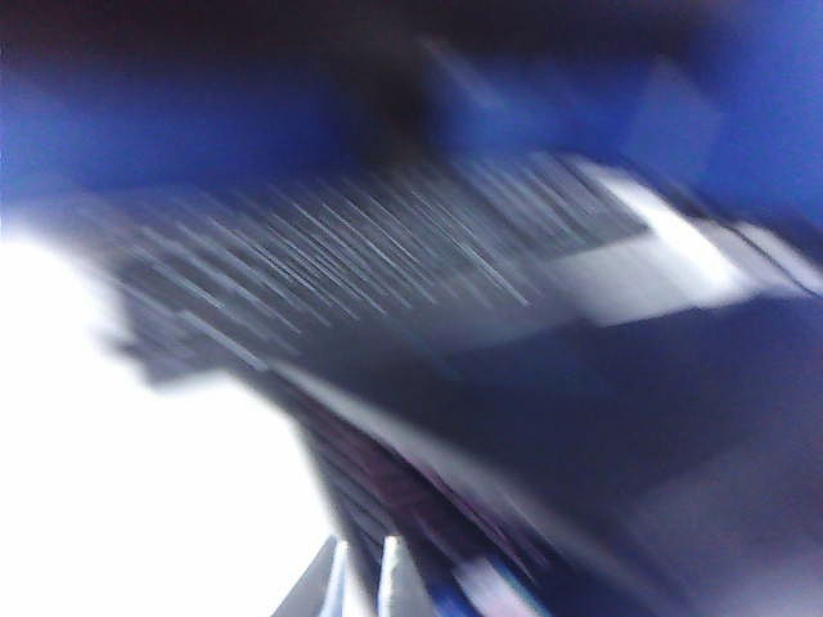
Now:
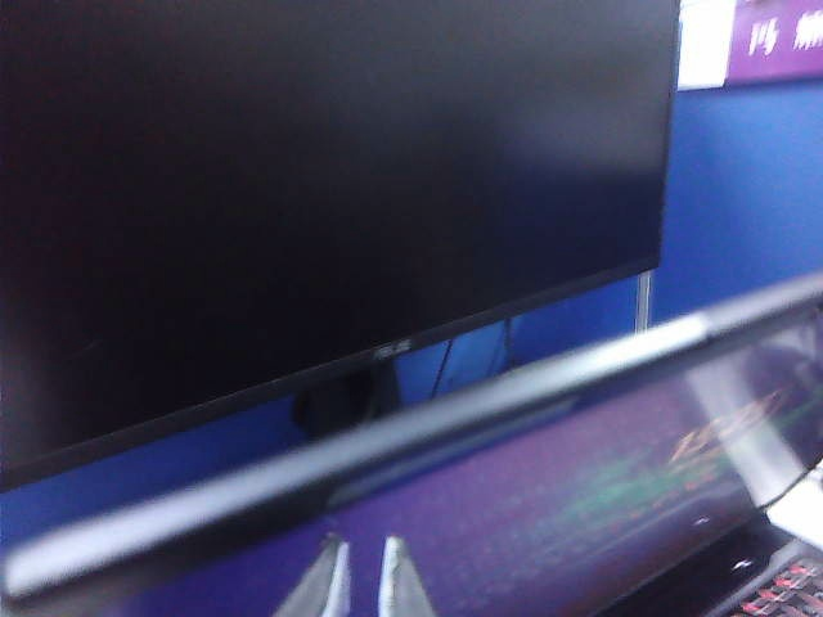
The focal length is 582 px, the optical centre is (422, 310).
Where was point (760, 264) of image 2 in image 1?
[784, 106]
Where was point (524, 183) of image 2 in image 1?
out of view
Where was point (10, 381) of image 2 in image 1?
out of view
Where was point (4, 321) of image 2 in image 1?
out of view
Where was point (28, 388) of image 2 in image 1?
out of view
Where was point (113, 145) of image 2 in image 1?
out of view
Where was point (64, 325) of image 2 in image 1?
out of view
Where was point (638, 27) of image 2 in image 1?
out of view
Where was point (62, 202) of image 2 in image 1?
out of view
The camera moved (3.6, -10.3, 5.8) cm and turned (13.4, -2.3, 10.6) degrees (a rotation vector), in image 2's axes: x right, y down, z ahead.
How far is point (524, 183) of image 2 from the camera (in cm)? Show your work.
Match in image 1: out of view, so can't triangulate
Estimated depth ≈ 42.6 cm
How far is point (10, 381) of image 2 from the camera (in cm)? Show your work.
Match in image 1: out of view, so can't triangulate
Estimated depth ≈ 26.5 cm
